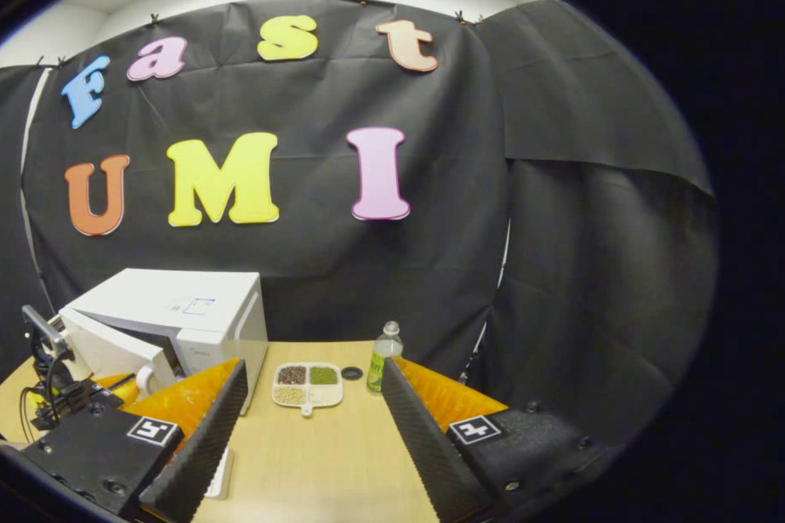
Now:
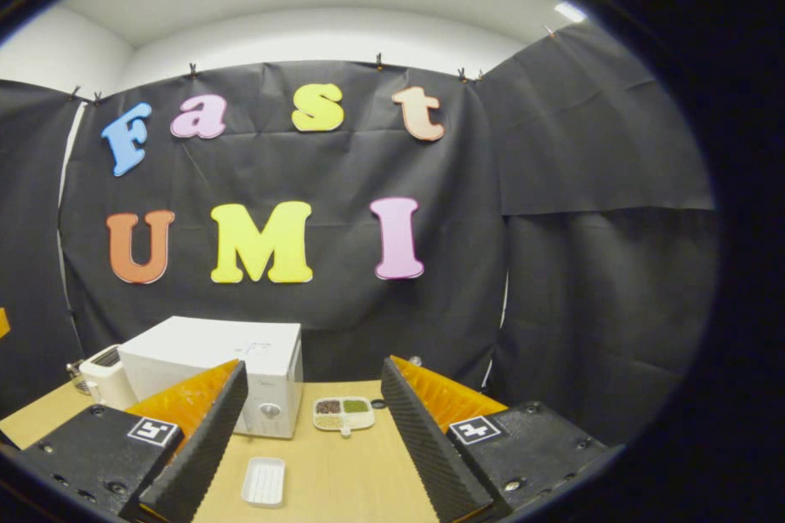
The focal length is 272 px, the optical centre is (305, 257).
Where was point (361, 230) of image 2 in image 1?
[335, 163]
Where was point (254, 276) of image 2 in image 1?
[214, 217]
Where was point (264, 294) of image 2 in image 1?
[225, 237]
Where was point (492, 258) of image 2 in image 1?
[491, 205]
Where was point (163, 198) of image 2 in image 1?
[119, 143]
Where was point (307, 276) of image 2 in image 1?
[273, 215]
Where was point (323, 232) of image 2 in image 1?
[291, 165]
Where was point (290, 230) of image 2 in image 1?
[253, 164]
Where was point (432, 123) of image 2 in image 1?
[423, 55]
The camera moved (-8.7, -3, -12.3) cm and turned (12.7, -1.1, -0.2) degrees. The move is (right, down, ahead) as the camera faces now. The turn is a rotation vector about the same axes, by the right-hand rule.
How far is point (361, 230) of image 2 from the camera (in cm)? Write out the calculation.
Match in image 1: (335, 163)
Lens distortion: too large to triangulate
Estimated depth ≈ 89.9 cm
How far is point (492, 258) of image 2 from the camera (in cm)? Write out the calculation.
Match in image 1: (491, 205)
Lens distortion: too large to triangulate
Estimated depth ≈ 85.4 cm
